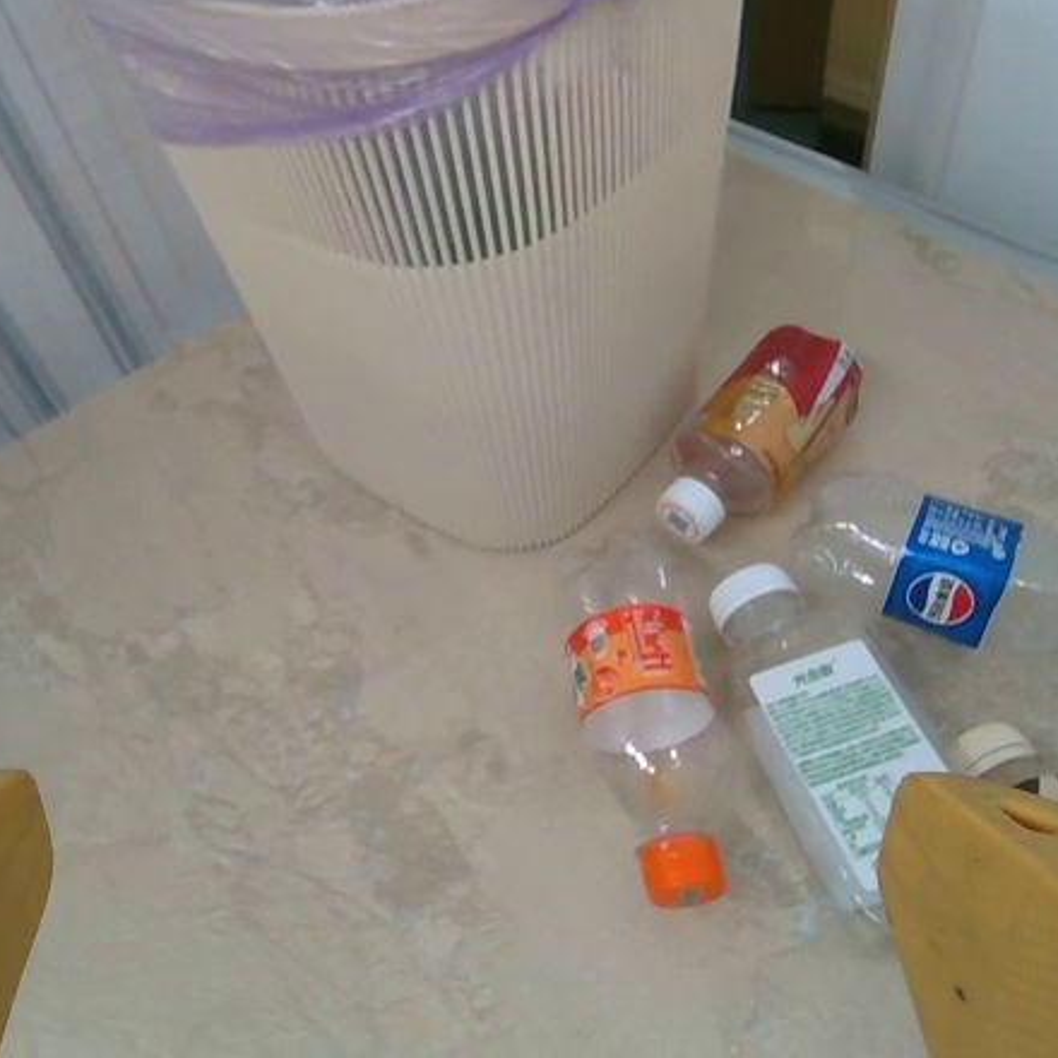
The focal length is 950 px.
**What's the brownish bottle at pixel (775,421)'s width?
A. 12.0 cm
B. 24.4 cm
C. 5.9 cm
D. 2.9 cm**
C

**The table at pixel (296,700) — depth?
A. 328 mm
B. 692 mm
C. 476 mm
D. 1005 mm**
C

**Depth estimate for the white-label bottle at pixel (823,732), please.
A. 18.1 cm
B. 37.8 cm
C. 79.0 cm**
B

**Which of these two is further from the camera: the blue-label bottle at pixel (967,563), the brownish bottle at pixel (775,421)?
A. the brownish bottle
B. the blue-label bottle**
A

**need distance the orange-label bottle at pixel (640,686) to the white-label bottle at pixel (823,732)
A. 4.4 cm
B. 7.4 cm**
B

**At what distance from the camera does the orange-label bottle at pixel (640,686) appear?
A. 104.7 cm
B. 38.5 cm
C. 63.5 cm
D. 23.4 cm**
B

